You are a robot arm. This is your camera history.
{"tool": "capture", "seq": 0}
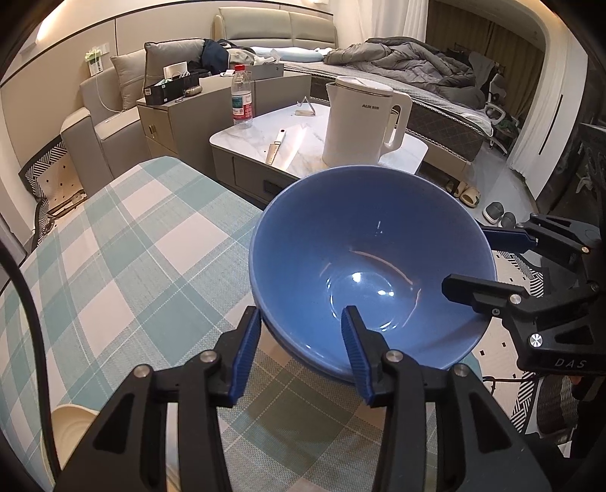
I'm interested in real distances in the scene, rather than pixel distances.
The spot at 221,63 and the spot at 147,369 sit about 1630 millimetres from each other.
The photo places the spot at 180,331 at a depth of 195 millimetres.
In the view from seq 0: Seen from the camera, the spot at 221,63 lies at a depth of 1041 millimetres.
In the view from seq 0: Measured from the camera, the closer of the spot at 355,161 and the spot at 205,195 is the spot at 205,195.
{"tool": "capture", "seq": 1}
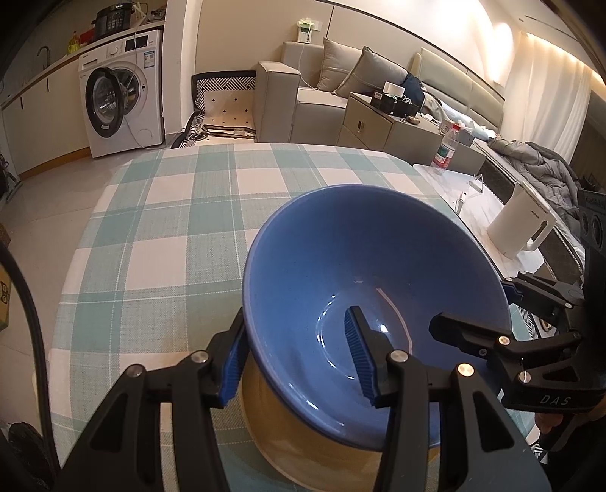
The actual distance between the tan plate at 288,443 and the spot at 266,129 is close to 1396 millimetres.
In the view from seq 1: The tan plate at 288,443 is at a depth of 127 millimetres.
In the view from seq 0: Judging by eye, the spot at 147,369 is 61 millimetres from the camera.
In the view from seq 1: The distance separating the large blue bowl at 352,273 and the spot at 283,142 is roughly 1333 millimetres.
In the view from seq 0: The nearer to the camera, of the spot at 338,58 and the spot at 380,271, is the spot at 380,271.
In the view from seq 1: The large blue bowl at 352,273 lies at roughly 182 millimetres from the camera.
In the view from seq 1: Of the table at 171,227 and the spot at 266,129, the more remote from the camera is the spot at 266,129.
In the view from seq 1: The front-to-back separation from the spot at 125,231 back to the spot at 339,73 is 1083 millimetres.
